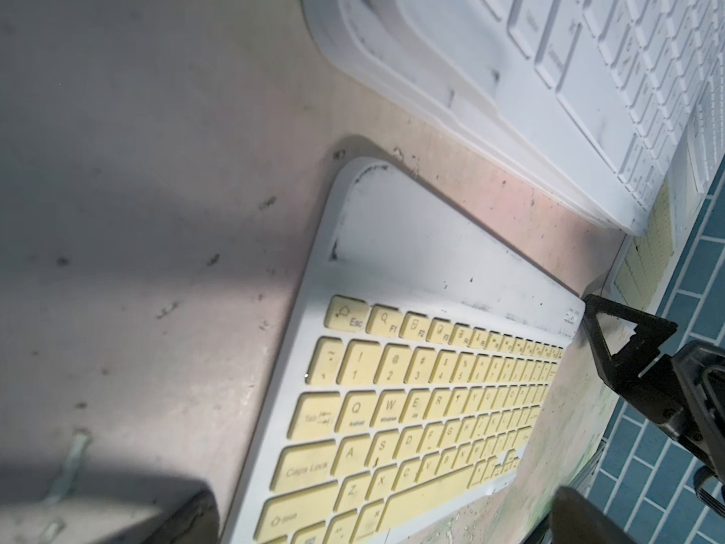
the yellow-keyed keypad at (415,422) offset from gripper (L/R): right 0.5 inches
end effector advance needed to reach the yellow-keyed keypad at (415,422): 1.8 inches
